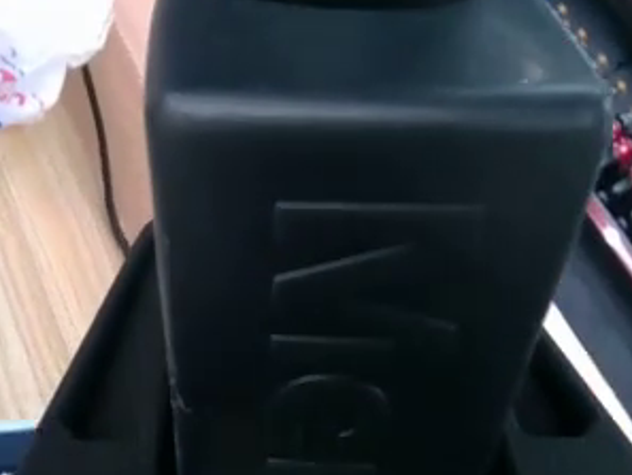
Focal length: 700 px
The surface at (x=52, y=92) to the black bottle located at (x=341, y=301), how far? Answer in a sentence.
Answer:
The straight-line distance between the surface at (x=52, y=92) and the black bottle located at (x=341, y=301) is 12.7 in.
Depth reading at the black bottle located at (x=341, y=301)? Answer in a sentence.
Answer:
Along the camera's viewing axis, the black bottle located at (x=341, y=301) is 2.4 in out.
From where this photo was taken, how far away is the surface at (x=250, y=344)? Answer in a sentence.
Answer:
The photo places the surface at (x=250, y=344) at a depth of 2.5 in.
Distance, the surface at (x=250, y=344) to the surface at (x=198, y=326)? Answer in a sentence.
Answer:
The straight-line distance between the surface at (x=250, y=344) and the surface at (x=198, y=326) is 0.2 in.
